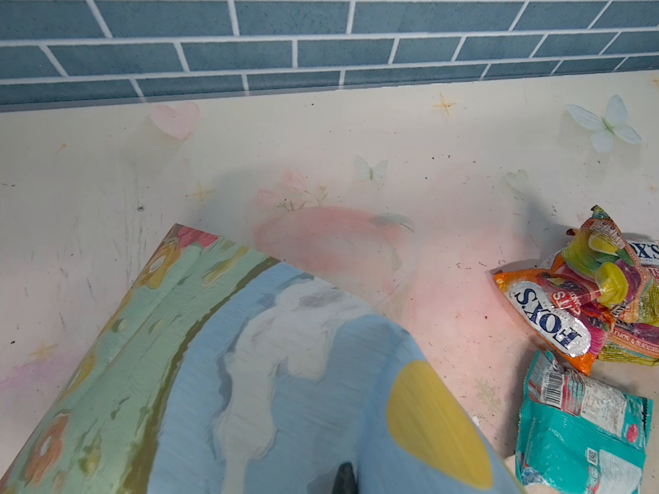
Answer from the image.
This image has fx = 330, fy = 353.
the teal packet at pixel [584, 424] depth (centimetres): 32
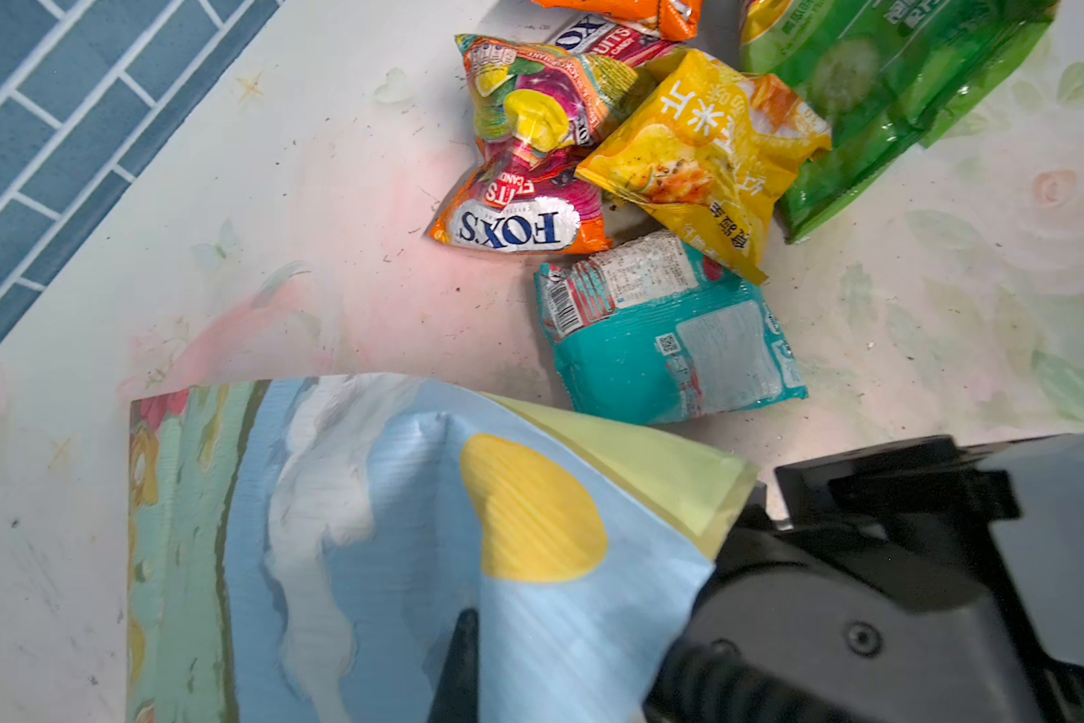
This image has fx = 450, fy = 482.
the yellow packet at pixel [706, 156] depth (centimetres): 26
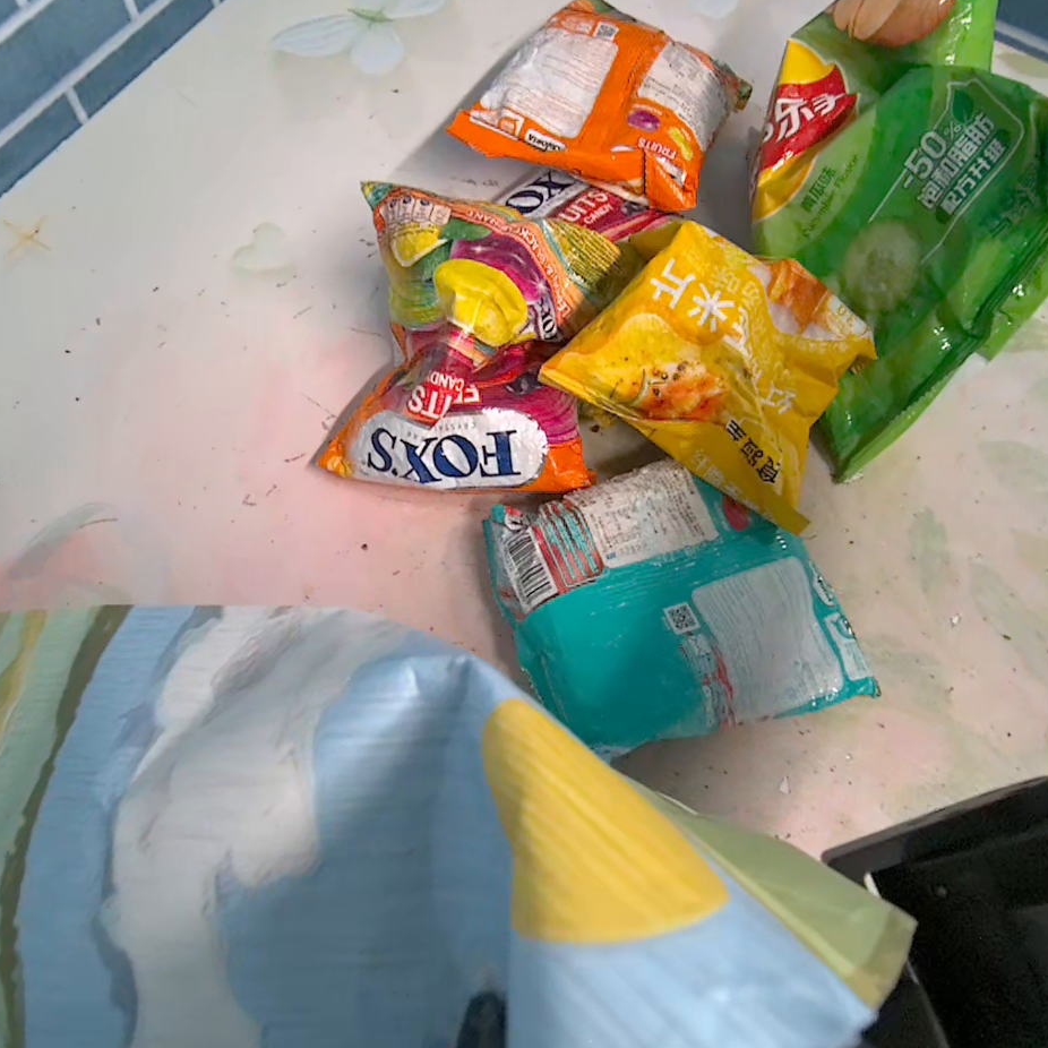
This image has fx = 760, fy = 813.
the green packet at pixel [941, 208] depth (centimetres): 33
